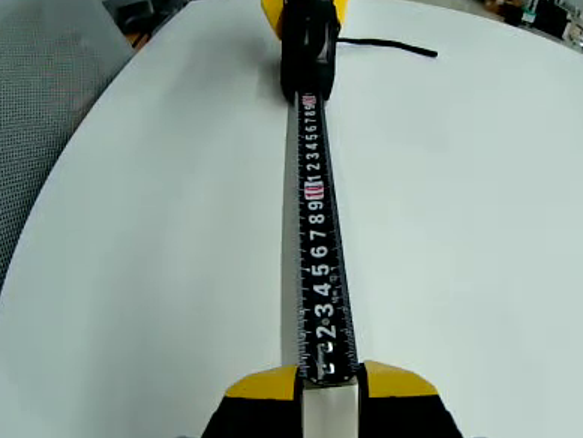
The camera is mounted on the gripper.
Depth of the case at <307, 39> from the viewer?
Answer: 0.216 meters.
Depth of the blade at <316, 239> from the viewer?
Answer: 0.165 meters.
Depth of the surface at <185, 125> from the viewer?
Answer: 0.247 meters.
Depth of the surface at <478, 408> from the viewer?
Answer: 0.117 meters.
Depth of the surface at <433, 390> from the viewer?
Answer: 0.075 meters.
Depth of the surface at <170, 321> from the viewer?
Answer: 0.153 meters.
